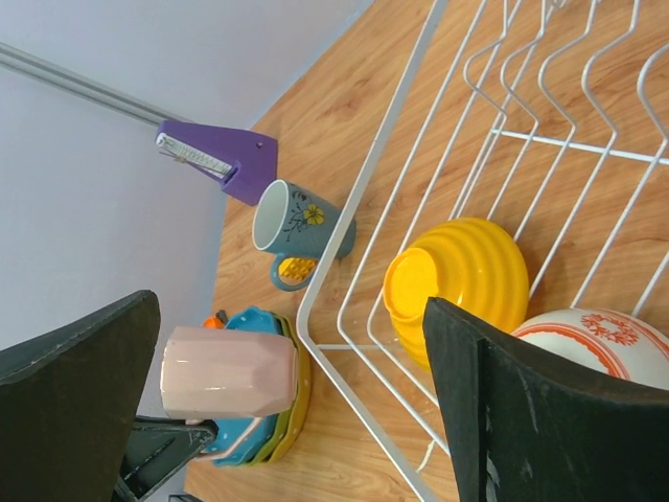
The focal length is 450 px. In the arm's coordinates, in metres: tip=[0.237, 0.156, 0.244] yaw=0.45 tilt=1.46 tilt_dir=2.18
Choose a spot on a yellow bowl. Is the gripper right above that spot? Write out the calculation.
Yellow bowl: at (460, 266)
Where the gripper would land: (625, 384)
Offset right in the image ≈ -0.051 m
Offset up in the image ≈ 0.080 m
Image right, in the arm's axes = (cos(yaw), sin(yaw)) = (cos(0.45), sin(0.45)) = (0.900, 0.435)
Image up, in the arm's axes = (-sin(yaw), cos(yaw)) = (-0.435, 0.900)
Move = offset right · image right + offset up · image up = -0.051 · (0.900, 0.435) + 0.080 · (-0.435, 0.900) = (-0.081, 0.050) m
Goal = tip + move = (0.237, 0.156) + (-0.081, 0.050) = (0.156, 0.206) m
Length of the move = √((-0.081)² + 0.050²) = 0.095 m
Lined up (within 0.02 m)? 0.095 ≥ 0.02, so no
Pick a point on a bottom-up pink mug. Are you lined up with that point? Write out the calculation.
Bottom-up pink mug: at (229, 366)
Where the gripper would land: (625, 384)
Offset right in the image ≈ -0.233 m
Offset up in the image ≈ 0.039 m
Image right, in the arm's axes = (cos(yaw), sin(yaw)) = (cos(0.45), sin(0.45)) = (0.900, 0.435)
Image up, in the arm's axes = (-sin(yaw), cos(yaw)) = (-0.435, 0.900)
Move = offset right · image right + offset up · image up = -0.233 · (0.900, 0.435) + 0.039 · (-0.435, 0.900) = (-0.227, -0.066) m
Goal = tip + move = (0.237, 0.156) + (-0.227, -0.066) = (0.010, 0.090) m
Length of the move = √((-0.227)² + (-0.066)²) = 0.236 m
Lined up (within 0.02 m)? 0.236 ≥ 0.02, so no
